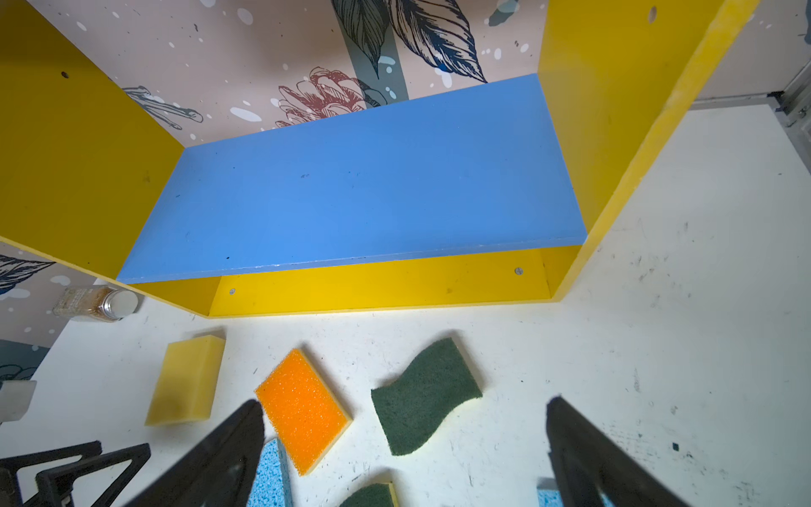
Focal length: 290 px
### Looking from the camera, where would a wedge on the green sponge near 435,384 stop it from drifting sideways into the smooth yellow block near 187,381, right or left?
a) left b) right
a

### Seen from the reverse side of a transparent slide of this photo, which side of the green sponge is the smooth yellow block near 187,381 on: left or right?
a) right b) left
a

